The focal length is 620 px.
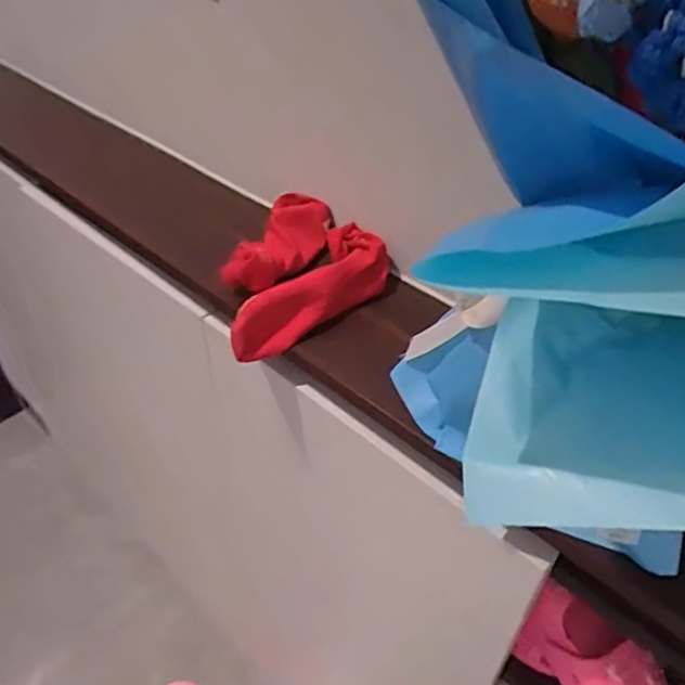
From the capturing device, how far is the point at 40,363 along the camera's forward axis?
1546mm

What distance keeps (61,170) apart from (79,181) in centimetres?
5.8

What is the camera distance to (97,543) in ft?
4.892

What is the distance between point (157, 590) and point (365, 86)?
1.260m

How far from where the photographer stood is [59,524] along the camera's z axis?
5.001 feet

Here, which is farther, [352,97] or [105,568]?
[105,568]

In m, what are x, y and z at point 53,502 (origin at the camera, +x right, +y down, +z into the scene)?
(-0.710, 0.393, 1.537)

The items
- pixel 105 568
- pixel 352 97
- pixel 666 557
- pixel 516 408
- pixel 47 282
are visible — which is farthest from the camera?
pixel 105 568

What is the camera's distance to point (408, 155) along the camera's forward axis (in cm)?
67.9

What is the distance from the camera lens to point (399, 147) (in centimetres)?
65.4

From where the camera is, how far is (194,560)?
140.3 cm

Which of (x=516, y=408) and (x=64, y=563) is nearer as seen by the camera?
(x=516, y=408)

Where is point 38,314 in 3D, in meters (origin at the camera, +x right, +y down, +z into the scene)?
(-0.694, -0.063, 1.427)

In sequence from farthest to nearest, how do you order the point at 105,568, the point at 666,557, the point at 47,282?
the point at 105,568
the point at 47,282
the point at 666,557

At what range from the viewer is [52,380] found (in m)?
1.588

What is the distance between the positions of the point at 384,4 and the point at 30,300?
121.4 centimetres

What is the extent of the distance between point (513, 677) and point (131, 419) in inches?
45.86

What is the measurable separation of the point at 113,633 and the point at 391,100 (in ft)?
4.328

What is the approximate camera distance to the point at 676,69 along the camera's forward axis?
221mm

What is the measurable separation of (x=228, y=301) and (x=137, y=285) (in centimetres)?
73.2

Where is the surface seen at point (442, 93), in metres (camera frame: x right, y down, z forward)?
(0.100, -0.248, 0.624)

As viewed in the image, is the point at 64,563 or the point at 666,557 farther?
the point at 64,563

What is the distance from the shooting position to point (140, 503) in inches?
59.12
